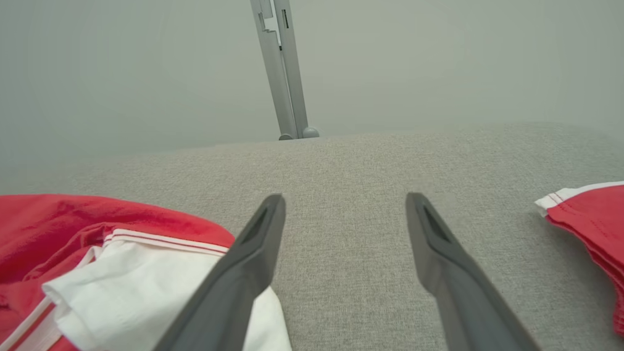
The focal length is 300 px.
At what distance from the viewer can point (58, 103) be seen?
2.455 ft

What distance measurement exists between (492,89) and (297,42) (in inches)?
17.16

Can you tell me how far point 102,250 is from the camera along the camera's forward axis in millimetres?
195

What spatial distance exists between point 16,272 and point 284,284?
0.189 meters

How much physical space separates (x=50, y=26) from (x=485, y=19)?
2.917ft

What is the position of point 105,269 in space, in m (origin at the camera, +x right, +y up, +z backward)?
(-0.108, -0.050, -0.164)

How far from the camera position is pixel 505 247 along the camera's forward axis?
22.1cm

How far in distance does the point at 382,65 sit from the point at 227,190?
1.549 ft

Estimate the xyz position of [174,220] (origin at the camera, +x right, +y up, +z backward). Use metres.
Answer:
(-0.105, -0.035, -0.239)

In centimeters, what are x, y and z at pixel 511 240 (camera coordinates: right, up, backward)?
(15.6, -5.1, -22.6)

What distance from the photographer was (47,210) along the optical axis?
0.790 feet

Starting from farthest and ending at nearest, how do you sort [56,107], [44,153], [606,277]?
[44,153]
[56,107]
[606,277]

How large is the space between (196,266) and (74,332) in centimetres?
6.2

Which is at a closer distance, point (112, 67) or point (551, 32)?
point (551, 32)

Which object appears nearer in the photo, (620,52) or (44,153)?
(620,52)

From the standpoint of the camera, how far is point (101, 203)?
0.251 m

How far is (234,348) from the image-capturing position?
67 mm

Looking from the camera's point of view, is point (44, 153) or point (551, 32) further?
point (44, 153)

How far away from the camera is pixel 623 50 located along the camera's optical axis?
567 millimetres

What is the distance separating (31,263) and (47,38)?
67.2cm

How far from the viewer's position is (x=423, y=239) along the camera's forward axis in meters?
0.086

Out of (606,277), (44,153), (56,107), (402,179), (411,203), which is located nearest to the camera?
(411,203)

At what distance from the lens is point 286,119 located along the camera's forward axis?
730mm
